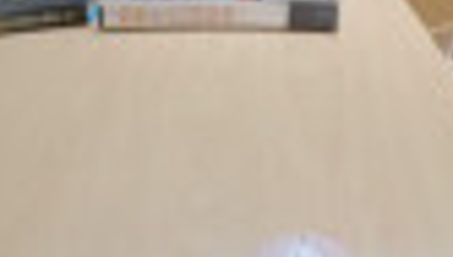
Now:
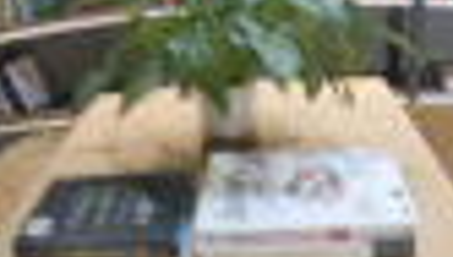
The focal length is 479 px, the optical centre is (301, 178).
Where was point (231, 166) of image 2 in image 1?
out of view
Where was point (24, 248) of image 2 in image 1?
out of view
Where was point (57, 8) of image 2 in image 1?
out of view
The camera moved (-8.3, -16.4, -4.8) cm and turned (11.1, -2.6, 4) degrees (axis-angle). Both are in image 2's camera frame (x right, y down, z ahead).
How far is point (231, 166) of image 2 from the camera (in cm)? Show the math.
In image 1: out of view, so can't triangulate
Depth by eye ≈ 68.5 cm
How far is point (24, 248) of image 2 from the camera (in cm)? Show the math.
In image 1: out of view, so can't triangulate
Depth by eye ≈ 56.4 cm
